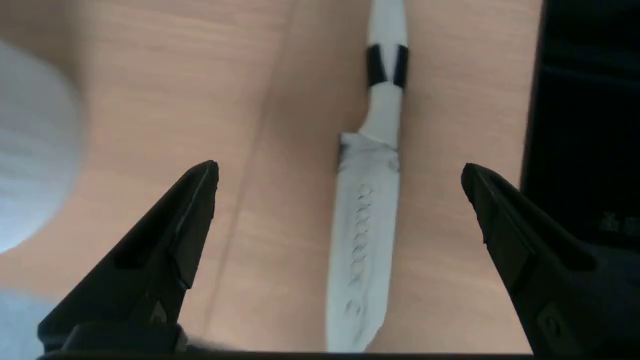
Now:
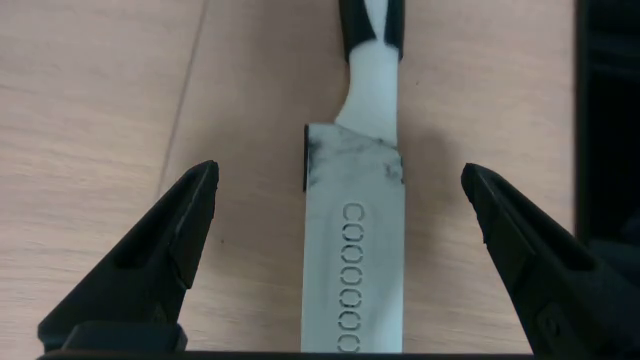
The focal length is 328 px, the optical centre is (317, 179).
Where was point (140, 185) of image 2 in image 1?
[235, 166]
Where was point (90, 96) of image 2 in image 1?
[206, 110]
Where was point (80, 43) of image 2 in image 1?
[200, 76]
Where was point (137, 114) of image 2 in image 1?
[234, 122]
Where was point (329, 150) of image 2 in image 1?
[353, 150]
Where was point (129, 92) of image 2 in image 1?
[230, 108]
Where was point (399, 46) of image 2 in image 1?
[403, 84]
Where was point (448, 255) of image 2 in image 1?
[428, 221]
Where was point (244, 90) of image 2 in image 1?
[301, 109]
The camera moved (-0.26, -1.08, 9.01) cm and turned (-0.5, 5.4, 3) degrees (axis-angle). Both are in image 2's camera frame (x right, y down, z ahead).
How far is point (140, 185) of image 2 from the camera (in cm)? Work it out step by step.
Match in image 1: (235, 166)
Lens distortion: small
Without the rotation = (235, 166) rotated by (0.5, -5.4, -3) degrees = (201, 168)
Disparity in x = 201 - 140 = 61 px
Pixels from centre = 201 - 317 = -116 px
Depth = (focal length * move right - pixels from centre * move ahead) / disparity = (328 * (-0.26) - (-116) * 9.01) / 61 = (-85.28 - (-1045.16)) / 61 = 959.88 / 61 = 15.7 cm
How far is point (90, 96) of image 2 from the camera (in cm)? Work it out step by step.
Match in image 1: (206, 110)
Lens distortion: small
Without the rotation = (206, 110) rotated by (0.5, -5.4, -3) degrees = (166, 111)
Disparity in x = 166 - 90 = 76 px
Pixels from centre = 166 - 317 = -151 px
Depth = (focal length * move right - pixels from centre * move ahead) / disparity = (328 * (-0.26) - (-151) * 9.01) / 76 = (-85.28 - (-1360.51)) / 76 = 1275.23 / 76 = 16.8 cm
